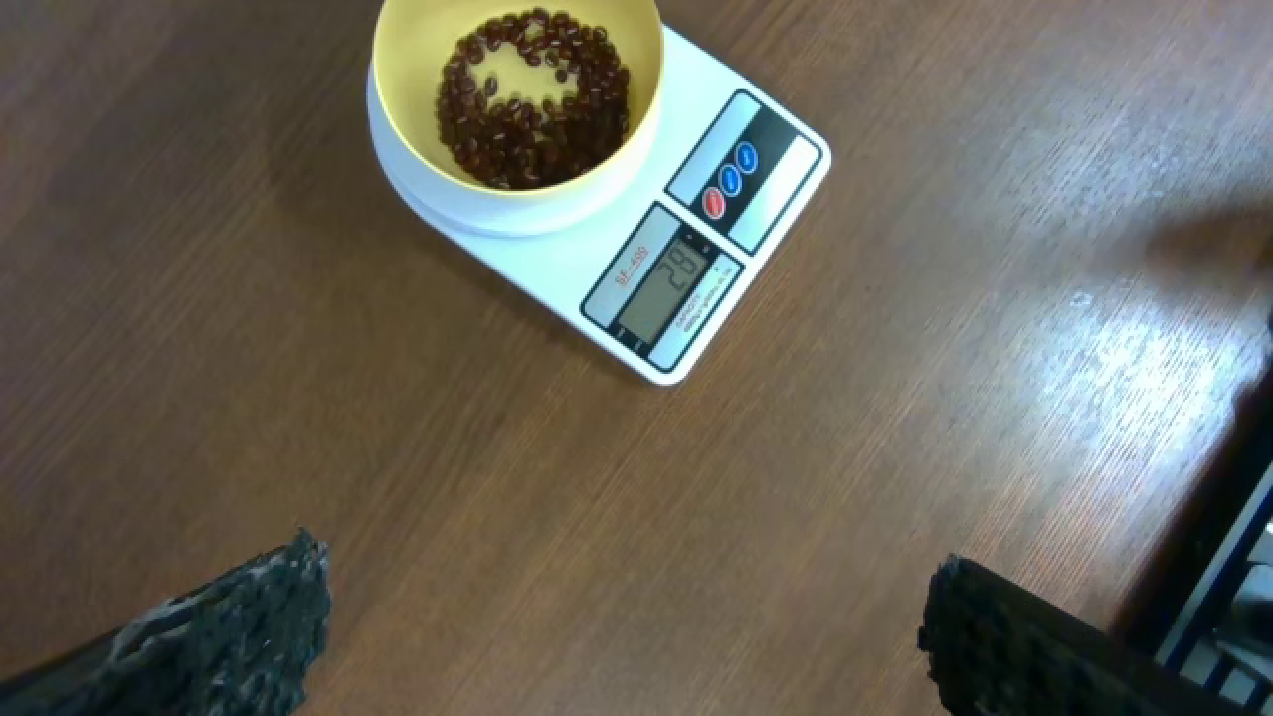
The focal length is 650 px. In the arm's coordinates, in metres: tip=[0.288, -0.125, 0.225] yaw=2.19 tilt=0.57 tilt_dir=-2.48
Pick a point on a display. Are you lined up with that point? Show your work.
Display: pixel (673, 277)
Spot straight below the gripper: (645, 480)
Error right in the picture ≈ 0.012 m
Error up in the picture ≈ 0.100 m
Picture right, in the arm's axes = (cos(yaw), sin(yaw)) = (cos(2.19), sin(2.19)) = (-0.580, 0.814)
Picture up, in the arm's axes = (-sin(yaw), cos(yaw)) = (-0.814, -0.580)
Move = error right × picture right + error up × picture up = 0.012 × (-0.580, 0.814) + 0.100 × (-0.814, -0.580) = (-0.088, -0.048) m
Target = tip + move = (0.288, -0.125) + (-0.088, -0.048) = (0.200, -0.173) m
Distance to move = √((-0.088)² + (-0.048)²) = 0.100 m
Lined up (within 0.02 m)? 0.100 ≥ 0.02, so no
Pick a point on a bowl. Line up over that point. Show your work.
Bowl: pixel (462, 199)
Spot straight below the gripper: (645, 480)
Error right in the picture ≈ -0.078 m
Error up in the picture ≈ 0.120 m
Picture right, in the arm's axes = (cos(yaw), sin(yaw)) = (cos(2.19), sin(2.19)) = (-0.580, 0.814)
Picture up, in the arm's axes = (-sin(yaw), cos(yaw)) = (-0.814, -0.580)
Move = error right × picture right + error up × picture up = -0.078 × (-0.580, 0.814) + 0.120 × (-0.814, -0.580) = (-0.052, -0.133) m
Target = tip + move = (0.288, -0.125) + (-0.052, -0.133) = (0.236, -0.258) m
Distance to move = √((-0.052)² + (-0.133)²) = 0.143 m
Lined up before the move (within 0.02 m)? 0.143 ≥ 0.02, so no
